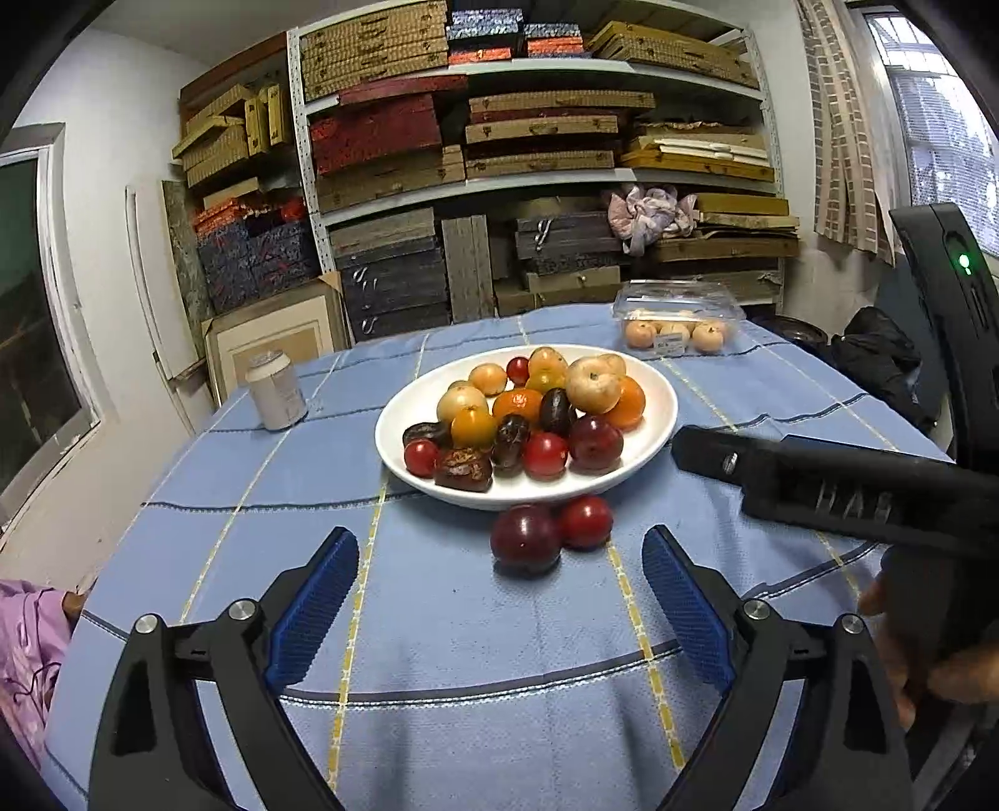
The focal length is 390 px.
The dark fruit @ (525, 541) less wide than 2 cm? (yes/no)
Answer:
No
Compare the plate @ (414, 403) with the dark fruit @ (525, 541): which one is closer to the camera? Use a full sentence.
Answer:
Between the dark fruit @ (525, 541) and the plate @ (414, 403), the nearer to the camera turns out to be the dark fruit.
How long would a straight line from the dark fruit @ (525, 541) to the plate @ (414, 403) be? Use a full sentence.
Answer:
The vector from the dark fruit @ (525, 541) to the plate @ (414, 403) has a length of 8.7 in.
